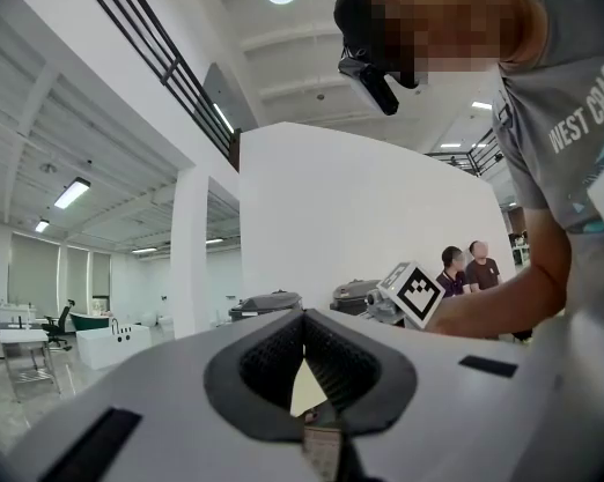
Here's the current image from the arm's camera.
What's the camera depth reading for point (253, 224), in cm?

229 cm

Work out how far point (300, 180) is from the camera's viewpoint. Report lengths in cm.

233 cm

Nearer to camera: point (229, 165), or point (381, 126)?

point (229, 165)

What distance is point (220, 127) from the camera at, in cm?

220 cm

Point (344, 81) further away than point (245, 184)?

yes

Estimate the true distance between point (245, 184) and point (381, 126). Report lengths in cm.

604 cm

